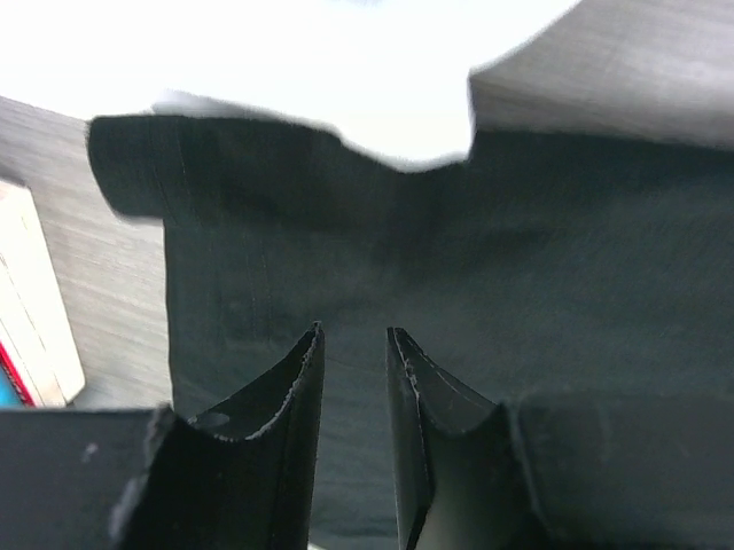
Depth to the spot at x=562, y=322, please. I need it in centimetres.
16.2
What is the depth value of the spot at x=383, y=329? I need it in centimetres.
18.7
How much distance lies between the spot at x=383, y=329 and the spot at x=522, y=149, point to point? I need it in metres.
0.090
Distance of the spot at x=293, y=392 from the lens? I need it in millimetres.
90
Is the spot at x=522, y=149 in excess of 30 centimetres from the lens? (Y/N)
N
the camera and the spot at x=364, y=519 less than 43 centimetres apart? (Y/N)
Y
